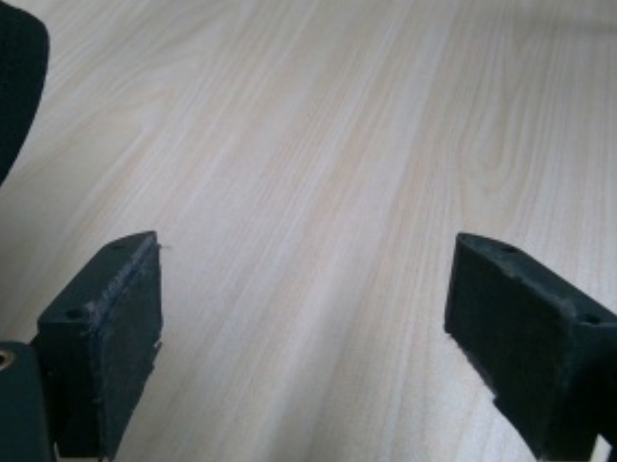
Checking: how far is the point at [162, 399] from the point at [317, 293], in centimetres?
I get 6.6 centimetres.

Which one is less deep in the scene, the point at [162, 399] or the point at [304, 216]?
Closer: the point at [162, 399]

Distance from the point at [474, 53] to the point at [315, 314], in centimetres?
They're about 19.0 centimetres apart.

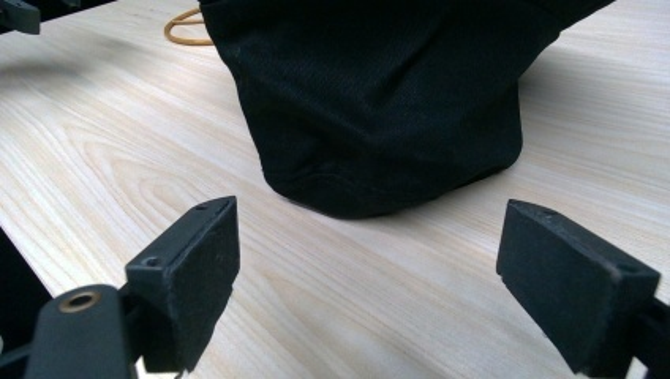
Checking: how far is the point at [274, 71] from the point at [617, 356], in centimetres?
I get 13.7 centimetres.

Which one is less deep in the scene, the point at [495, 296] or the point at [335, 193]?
Closer: the point at [495, 296]

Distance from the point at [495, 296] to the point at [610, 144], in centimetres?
They're about 13.0 centimetres apart.

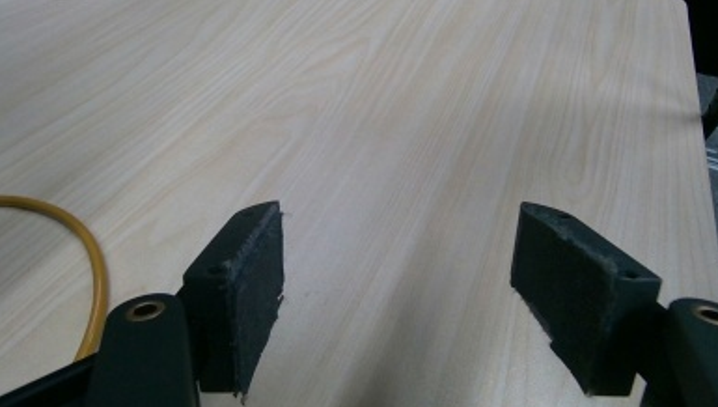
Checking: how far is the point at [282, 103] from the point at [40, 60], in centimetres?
I get 18.3 centimetres.

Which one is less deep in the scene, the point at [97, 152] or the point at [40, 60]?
Closer: the point at [97, 152]

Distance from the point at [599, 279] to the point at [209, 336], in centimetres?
They're about 7.0 centimetres apart.

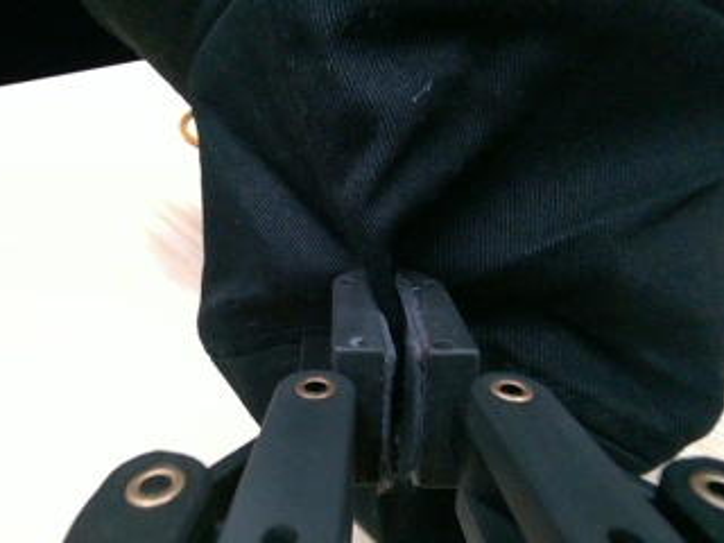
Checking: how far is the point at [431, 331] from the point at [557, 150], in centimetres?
I get 4.0 centimetres.

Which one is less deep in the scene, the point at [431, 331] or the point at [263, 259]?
Closer: the point at [431, 331]

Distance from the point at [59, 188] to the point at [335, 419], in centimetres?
They're about 34.9 centimetres apart.

